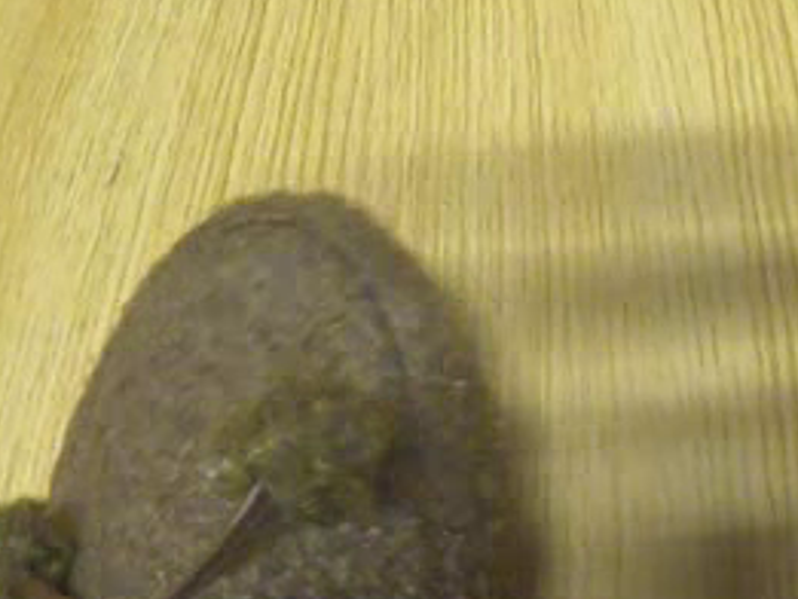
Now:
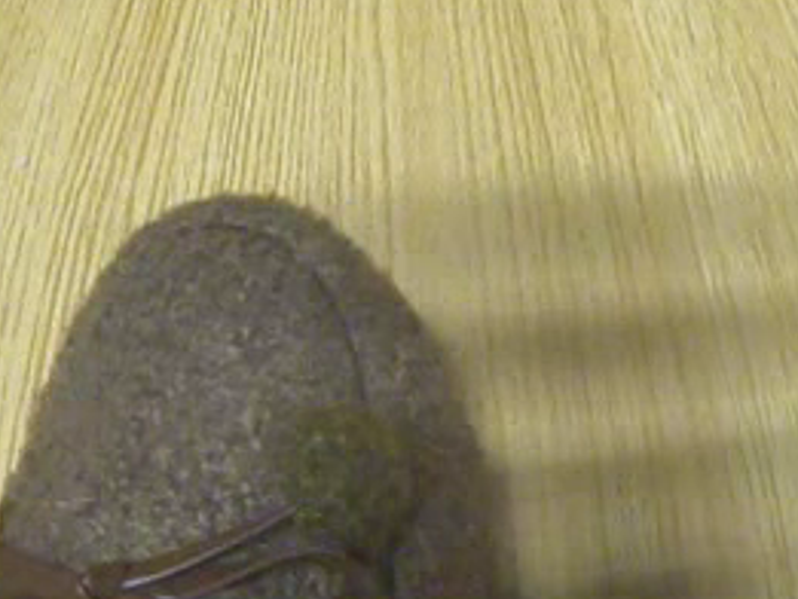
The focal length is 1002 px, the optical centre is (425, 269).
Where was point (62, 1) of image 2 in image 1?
out of view
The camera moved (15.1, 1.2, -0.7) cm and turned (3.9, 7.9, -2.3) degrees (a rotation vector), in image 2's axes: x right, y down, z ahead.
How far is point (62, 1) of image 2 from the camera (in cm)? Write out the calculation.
Same point in image 1: out of view, so can't triangulate
Depth ≈ 30.8 cm
